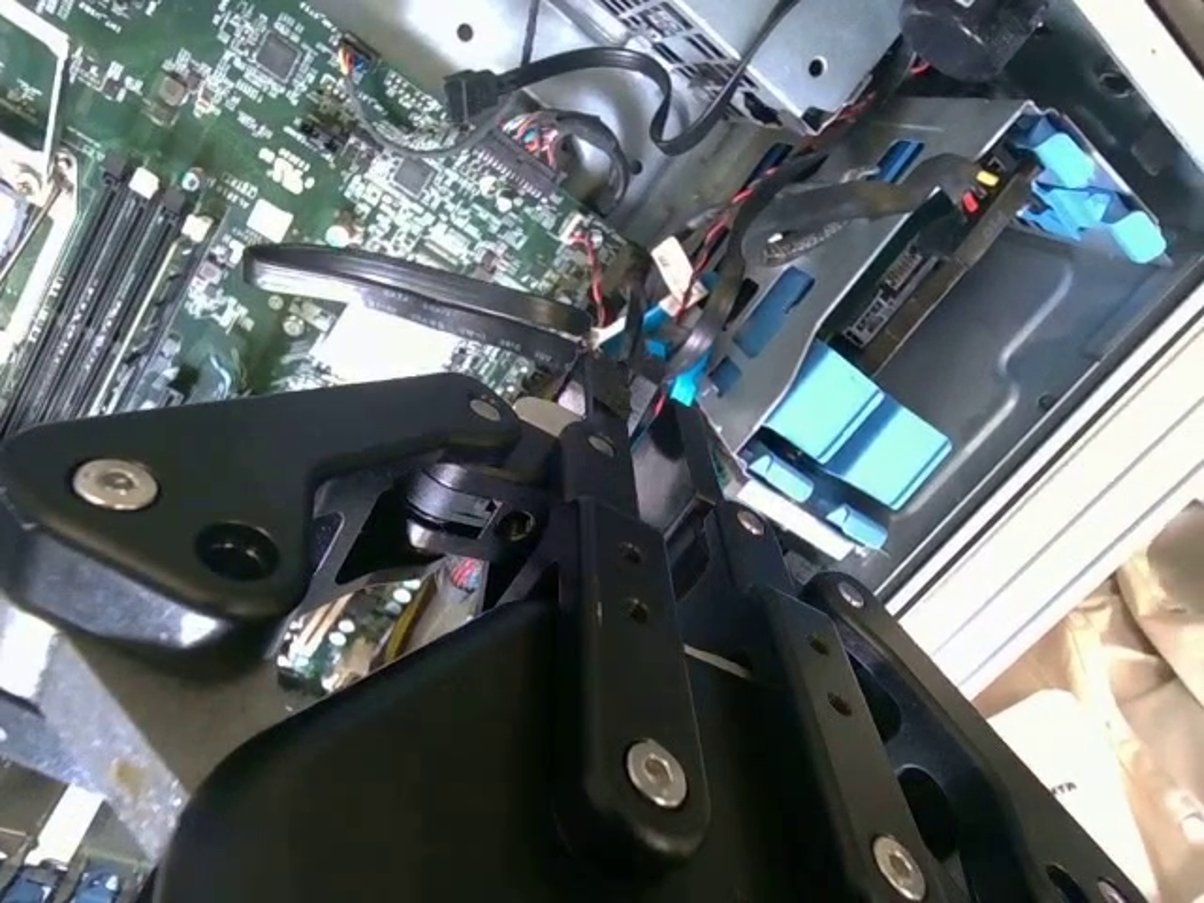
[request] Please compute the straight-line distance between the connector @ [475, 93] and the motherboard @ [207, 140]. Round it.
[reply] roughly 10cm
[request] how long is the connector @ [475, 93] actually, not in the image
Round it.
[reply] roughly 2cm
